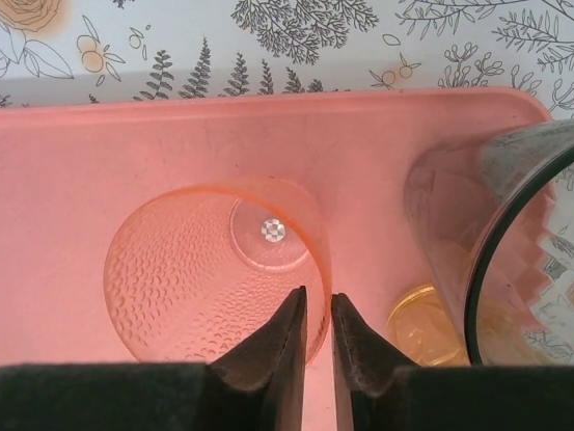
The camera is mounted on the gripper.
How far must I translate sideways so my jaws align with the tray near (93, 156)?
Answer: Left by 12.2 centimetres.
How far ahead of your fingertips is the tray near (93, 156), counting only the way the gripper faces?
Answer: Approx. 9.5 centimetres.
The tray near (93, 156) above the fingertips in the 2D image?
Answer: Yes.
